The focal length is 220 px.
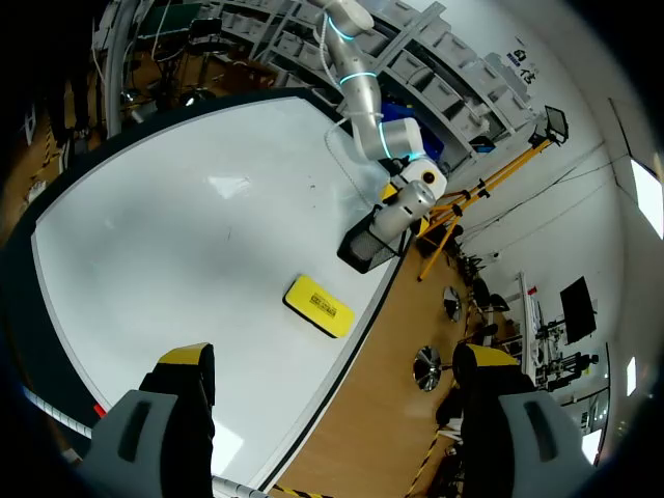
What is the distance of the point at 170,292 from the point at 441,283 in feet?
7.239

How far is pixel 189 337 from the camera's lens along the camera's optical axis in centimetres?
22.2

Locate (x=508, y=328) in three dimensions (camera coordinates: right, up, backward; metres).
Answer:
(2.925, -1.268, -2.726)

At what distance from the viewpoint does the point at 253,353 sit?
26.1cm

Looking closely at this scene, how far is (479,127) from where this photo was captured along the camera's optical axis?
1.243 metres

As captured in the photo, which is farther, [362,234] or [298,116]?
[298,116]

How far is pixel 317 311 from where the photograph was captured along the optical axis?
1.044ft

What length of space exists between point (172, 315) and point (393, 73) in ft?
6.516

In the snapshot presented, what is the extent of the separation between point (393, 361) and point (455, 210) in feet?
4.092

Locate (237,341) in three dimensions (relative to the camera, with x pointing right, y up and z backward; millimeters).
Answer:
(-135, -118, -256)

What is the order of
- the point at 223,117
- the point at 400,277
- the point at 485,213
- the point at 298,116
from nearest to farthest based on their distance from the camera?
1. the point at 223,117
2. the point at 298,116
3. the point at 400,277
4. the point at 485,213

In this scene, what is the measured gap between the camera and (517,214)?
186.8 cm

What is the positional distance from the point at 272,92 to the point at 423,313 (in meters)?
1.797

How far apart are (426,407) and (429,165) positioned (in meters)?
1.727

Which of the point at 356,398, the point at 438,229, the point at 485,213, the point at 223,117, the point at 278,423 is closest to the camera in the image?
the point at 278,423

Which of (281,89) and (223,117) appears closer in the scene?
(223,117)

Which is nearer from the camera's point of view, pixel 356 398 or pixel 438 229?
pixel 356 398

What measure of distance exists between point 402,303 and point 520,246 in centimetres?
193.8

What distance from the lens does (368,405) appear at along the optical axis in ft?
3.593

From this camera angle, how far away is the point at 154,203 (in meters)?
0.256

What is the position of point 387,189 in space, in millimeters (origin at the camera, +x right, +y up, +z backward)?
(75, 97, -312)

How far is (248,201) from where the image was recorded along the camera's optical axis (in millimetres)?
357

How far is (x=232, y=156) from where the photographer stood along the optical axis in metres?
0.378
